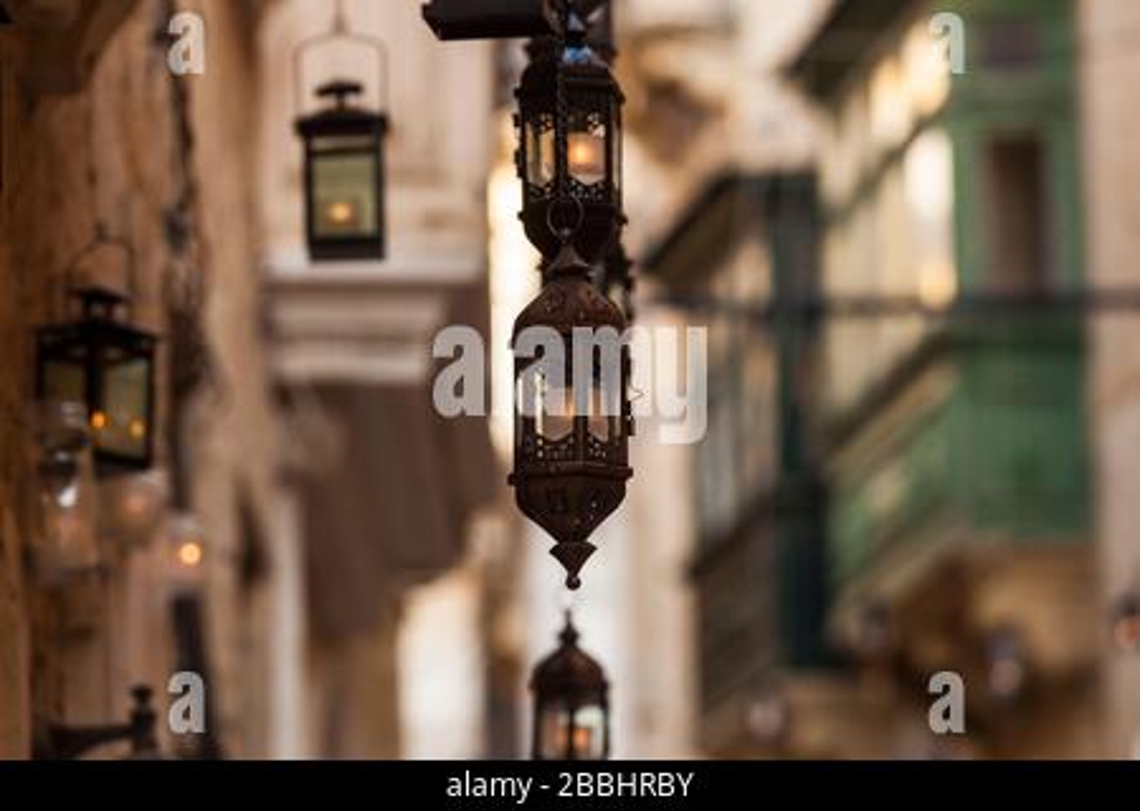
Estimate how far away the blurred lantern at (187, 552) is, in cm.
1839.1
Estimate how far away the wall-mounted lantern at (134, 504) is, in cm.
1687.5
